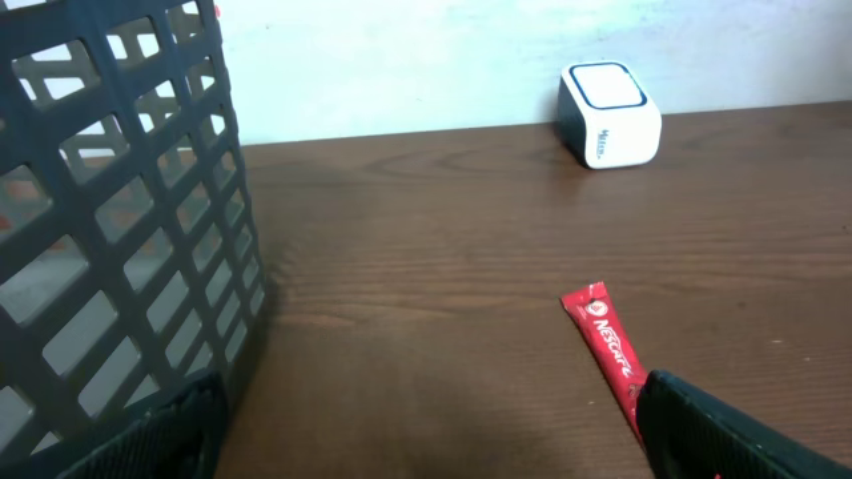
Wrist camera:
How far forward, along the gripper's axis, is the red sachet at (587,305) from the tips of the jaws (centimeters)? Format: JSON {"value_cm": 19}
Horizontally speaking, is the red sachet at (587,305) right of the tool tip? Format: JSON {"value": true}
